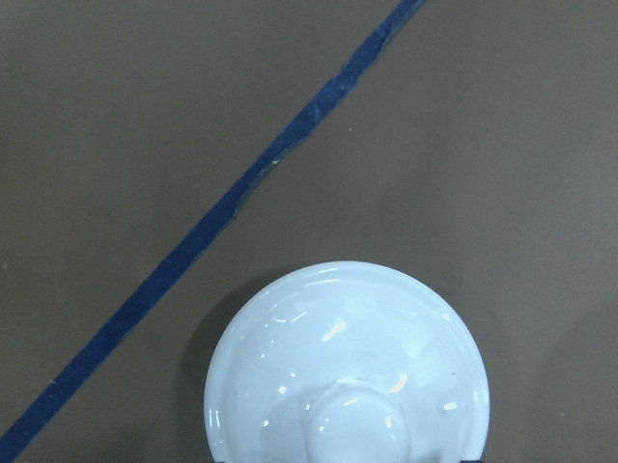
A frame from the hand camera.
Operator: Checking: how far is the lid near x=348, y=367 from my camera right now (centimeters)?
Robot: 17.1 cm
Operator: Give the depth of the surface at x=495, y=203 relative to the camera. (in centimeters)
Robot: 18.6 cm
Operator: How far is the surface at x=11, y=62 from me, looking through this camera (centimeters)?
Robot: 18.8 cm
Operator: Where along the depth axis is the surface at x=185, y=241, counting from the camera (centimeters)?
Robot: 18.4 cm
